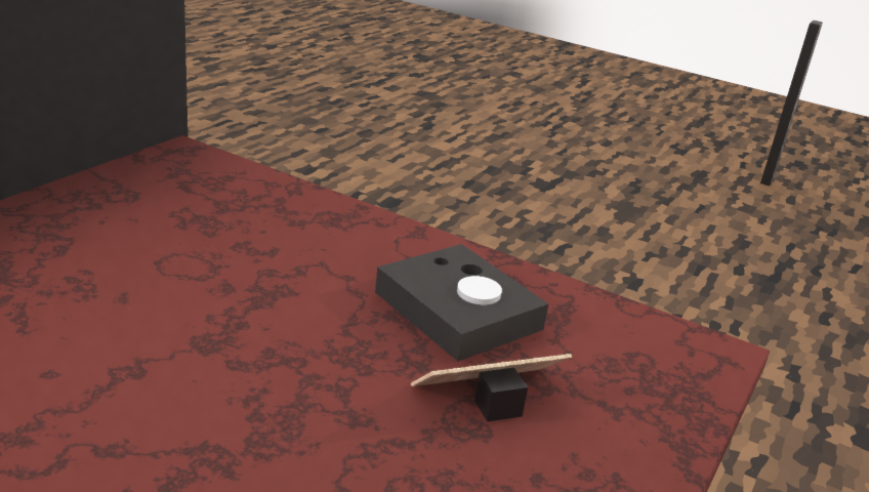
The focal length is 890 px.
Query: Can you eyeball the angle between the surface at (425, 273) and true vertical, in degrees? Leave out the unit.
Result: 90
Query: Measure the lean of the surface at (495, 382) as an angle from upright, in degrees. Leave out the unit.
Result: 90
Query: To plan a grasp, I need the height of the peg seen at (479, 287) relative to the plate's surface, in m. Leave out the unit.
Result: 0.008
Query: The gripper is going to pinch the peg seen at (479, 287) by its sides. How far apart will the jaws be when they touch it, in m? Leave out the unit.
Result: 0.053
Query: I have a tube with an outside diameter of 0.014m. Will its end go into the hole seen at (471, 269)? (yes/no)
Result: Yes
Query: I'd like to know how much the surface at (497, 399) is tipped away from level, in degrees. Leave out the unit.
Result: 90
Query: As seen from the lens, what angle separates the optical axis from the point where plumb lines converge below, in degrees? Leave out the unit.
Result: 62
